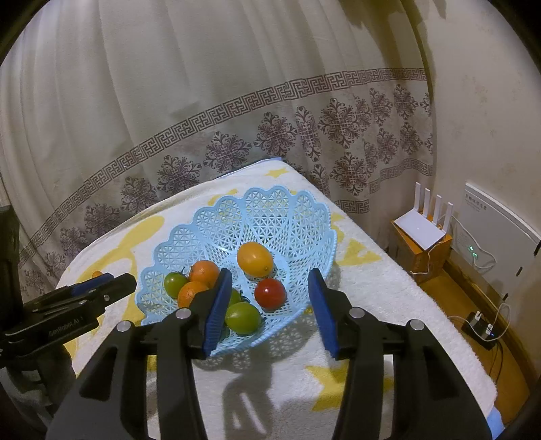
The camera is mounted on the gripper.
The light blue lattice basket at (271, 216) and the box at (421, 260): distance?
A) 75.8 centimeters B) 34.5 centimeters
A
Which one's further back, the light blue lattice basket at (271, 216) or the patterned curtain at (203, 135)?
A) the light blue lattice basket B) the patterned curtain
B
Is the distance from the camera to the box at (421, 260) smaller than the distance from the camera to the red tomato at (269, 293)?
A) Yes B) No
B
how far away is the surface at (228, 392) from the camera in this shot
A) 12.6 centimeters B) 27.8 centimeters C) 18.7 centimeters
A
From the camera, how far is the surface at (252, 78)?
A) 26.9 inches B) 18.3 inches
B
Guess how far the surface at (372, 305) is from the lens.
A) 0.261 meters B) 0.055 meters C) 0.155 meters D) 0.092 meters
C
